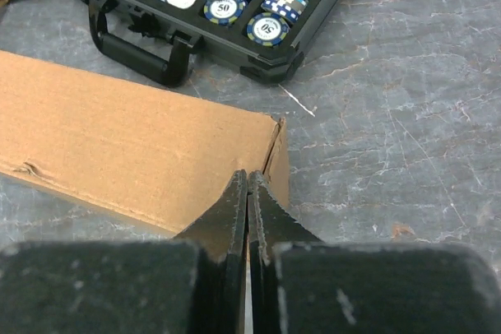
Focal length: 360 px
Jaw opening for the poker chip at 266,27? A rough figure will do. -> ~4 cm
